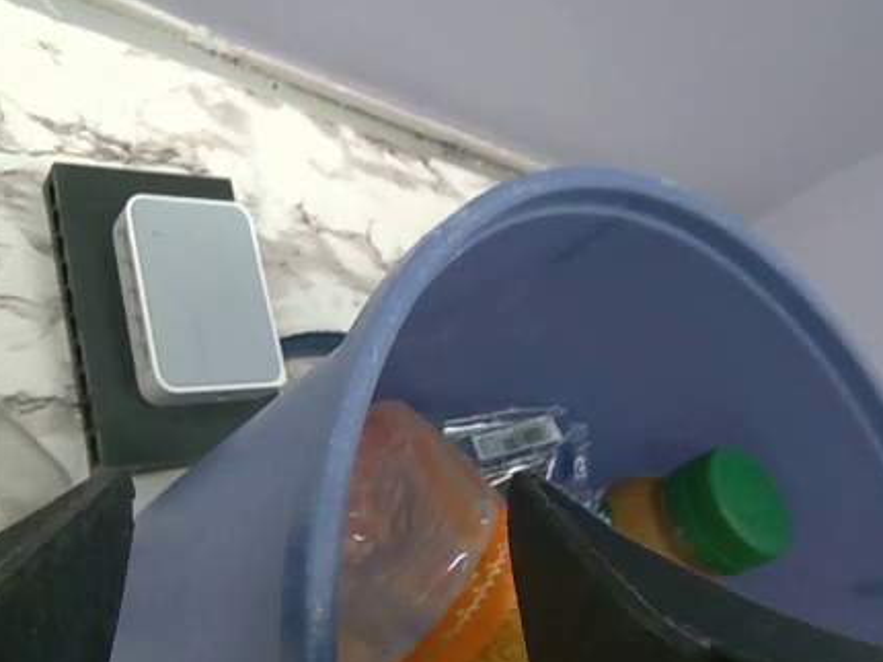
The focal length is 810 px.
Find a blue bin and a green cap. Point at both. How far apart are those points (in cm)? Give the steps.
Blue bin: pixel (588, 290), depth ≈ 25.3 cm
Green cap: pixel (730, 512), depth ≈ 26.0 cm
Difference across the image ≈ 8.6 cm
Depth difference = 26.0 - 25.3 = 0.7 cm
Distance = sqrt(difference across the image^2 + depth difference^2) = sqrt(8.6^2 + 0.7^2) = 8.6 cm
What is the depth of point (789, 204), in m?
0.768
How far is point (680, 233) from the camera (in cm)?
23.4
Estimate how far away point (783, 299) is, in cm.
25.1
